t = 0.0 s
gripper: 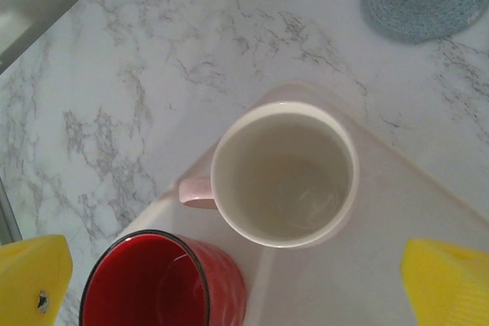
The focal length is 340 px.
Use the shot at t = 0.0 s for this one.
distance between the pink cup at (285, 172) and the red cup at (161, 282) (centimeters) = 13.6
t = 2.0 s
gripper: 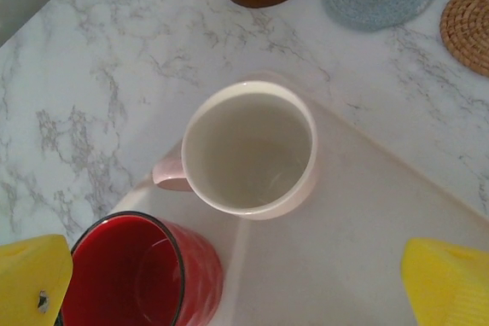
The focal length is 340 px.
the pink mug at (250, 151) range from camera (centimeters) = 27.5
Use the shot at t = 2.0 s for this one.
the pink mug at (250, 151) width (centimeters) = 8.1
